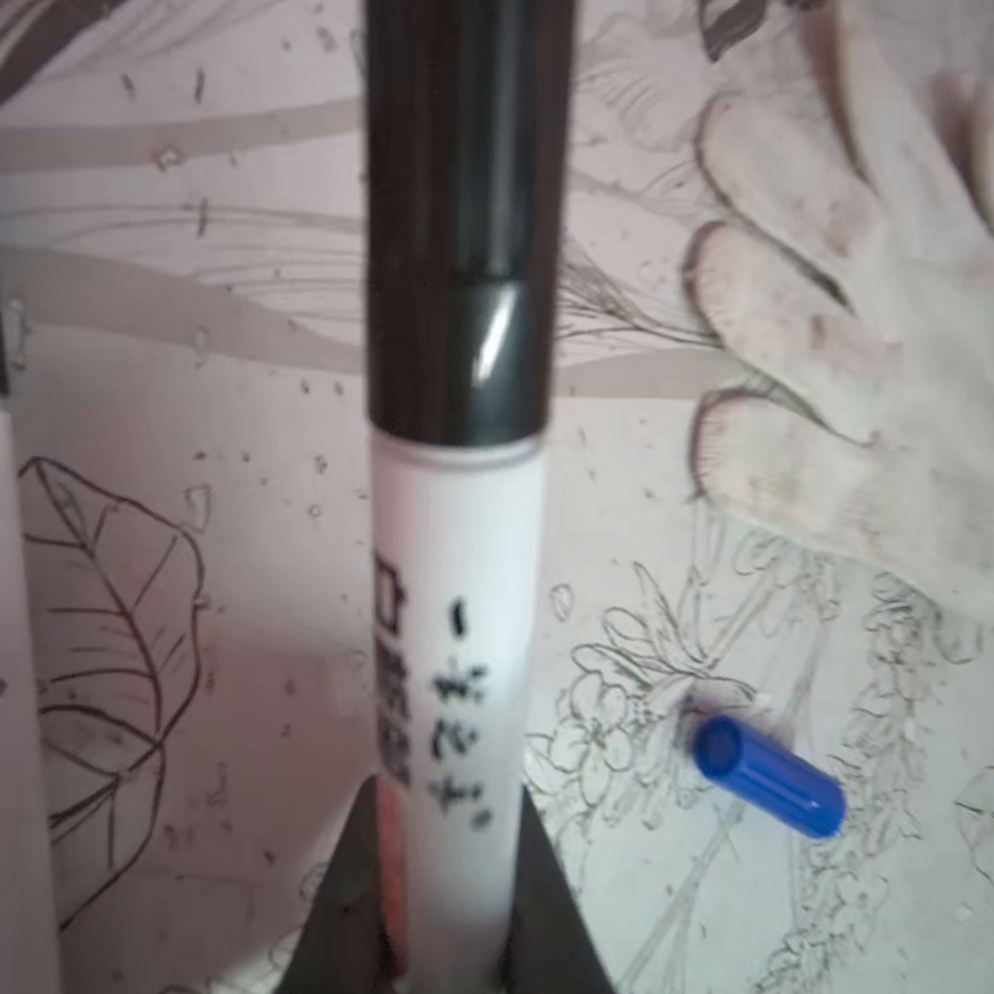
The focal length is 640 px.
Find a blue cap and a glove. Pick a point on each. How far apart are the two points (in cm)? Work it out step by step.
Blue cap: at (741, 760), depth ≈ 13.2 cm
Glove: at (932, 469), depth ≈ 17.6 cm
Gap across the image ≈ 9.1 cm
Depth gap = 17.6 - 13.2 = 4.4 cm
Distance = √(gap across the image² + depth gap²) = √(9.1² + 4.4²) = 10.1 cm
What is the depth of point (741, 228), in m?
0.150
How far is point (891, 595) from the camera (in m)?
0.172
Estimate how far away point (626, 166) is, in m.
0.139
